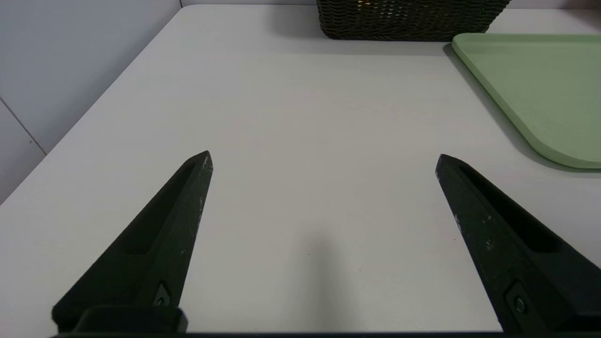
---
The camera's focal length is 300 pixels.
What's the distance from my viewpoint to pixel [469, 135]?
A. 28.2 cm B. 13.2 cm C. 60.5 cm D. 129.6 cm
A

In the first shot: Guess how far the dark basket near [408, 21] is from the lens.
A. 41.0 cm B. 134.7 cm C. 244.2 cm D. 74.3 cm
A

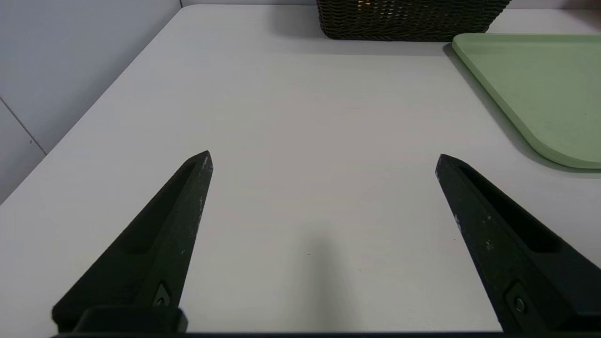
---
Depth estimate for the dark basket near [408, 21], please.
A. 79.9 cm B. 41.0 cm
B

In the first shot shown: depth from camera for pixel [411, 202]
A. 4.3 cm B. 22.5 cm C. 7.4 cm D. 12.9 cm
B

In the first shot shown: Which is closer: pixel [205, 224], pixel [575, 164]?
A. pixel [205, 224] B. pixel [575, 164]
A

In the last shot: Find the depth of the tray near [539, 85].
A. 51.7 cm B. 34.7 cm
B

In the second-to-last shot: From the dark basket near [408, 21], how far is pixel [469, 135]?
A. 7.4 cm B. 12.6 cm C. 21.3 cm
C

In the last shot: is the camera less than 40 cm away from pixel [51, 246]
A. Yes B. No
A

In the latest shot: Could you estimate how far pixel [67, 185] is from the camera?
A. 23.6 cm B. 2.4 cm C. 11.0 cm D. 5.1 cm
A

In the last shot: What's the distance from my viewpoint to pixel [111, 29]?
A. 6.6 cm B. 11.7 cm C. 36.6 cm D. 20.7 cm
C

